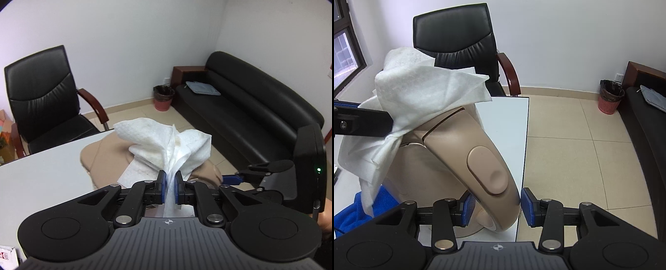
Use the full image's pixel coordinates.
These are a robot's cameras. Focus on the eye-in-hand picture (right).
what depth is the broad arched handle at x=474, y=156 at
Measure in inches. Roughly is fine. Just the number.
5
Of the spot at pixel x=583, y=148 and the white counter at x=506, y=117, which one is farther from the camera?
spot at pixel x=583, y=148
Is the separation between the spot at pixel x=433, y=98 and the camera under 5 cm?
no
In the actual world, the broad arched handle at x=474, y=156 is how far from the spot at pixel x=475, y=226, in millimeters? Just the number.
184
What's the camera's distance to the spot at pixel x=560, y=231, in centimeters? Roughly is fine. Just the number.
6
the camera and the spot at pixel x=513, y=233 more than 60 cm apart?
no
